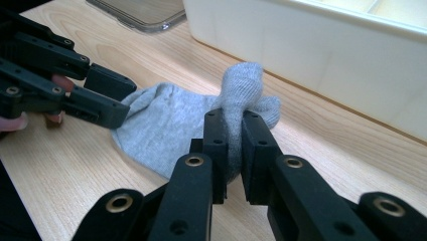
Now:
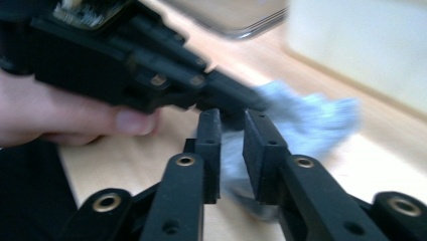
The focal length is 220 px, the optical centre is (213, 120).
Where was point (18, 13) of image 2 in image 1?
moved
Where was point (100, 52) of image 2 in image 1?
moved
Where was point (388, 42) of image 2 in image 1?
[244, 23]
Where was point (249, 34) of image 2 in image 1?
[165, 27]
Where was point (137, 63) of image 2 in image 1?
moved
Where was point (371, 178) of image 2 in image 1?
hidden
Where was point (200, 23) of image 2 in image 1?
[125, 21]
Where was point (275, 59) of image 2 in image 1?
[184, 46]
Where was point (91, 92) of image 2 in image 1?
moved
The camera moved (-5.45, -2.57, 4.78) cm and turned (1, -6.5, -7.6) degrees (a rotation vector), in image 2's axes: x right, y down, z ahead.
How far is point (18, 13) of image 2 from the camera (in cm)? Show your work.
In image 1: it moved, so can't triangulate
Depth by eye: about 8.6 cm
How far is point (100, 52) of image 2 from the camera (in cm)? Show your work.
In image 1: it moved, so can't triangulate
Depth by eye: about 9.3 cm
